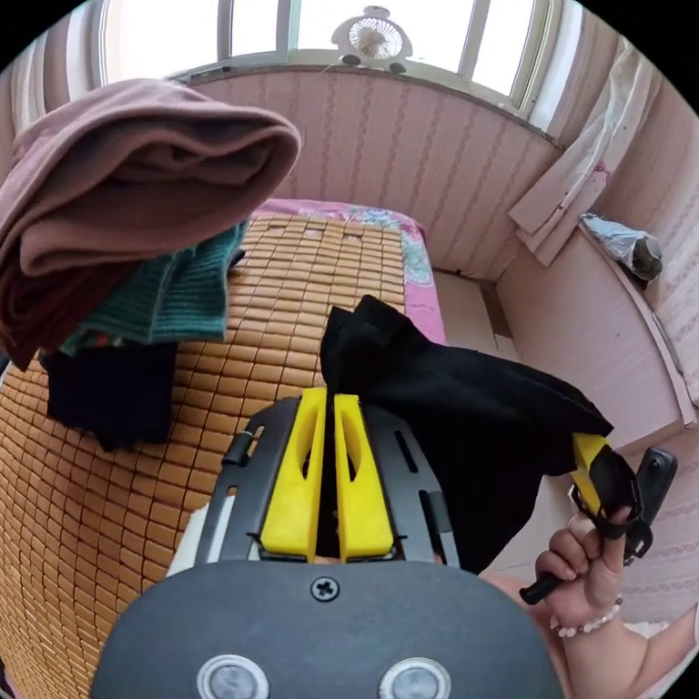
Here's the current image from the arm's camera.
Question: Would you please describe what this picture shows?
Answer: A fisheye view of a bedroom with pink striped walls shows yellow-tipped grippers holding a black garment over a bed covered with a brown tiled mat, with a stack of folded clothes on the left.

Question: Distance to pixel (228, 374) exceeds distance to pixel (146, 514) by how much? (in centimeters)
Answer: 12 cm

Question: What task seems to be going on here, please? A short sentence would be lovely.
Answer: Someone seems to be folding clothes on a bed using hand-held grippers.

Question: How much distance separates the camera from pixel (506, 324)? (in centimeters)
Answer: 140 cm

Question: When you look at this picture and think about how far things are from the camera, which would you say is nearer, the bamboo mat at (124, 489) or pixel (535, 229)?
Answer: the bamboo mat at (124, 489)

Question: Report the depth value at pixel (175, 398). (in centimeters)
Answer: 27 cm

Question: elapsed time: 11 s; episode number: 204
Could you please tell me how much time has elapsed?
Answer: 11 seconds

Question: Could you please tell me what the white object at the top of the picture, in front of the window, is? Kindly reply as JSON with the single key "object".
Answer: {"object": "fan"}

